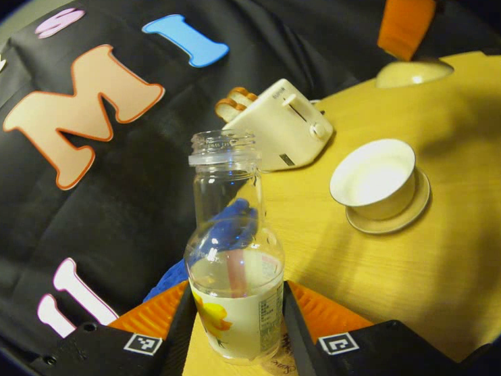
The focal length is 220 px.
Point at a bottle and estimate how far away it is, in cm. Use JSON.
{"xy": [232, 257], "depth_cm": 9.6}
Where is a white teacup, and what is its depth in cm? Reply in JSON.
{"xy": [373, 184], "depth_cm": 16.4}
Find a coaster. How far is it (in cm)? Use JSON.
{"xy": [377, 226], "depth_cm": 16.2}
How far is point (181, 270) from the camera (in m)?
0.377
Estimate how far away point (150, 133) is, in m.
0.450
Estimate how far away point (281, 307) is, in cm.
11.2
